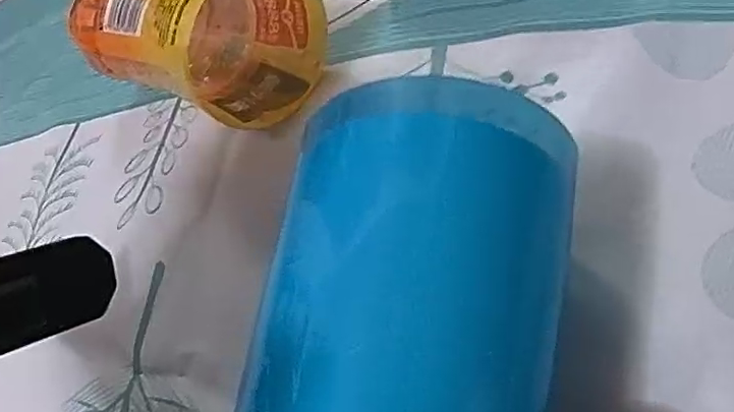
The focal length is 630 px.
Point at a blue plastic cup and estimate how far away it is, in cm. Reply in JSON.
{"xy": [392, 403], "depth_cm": 10.3}
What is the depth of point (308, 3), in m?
0.215
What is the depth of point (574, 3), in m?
0.197
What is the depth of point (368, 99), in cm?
12.7
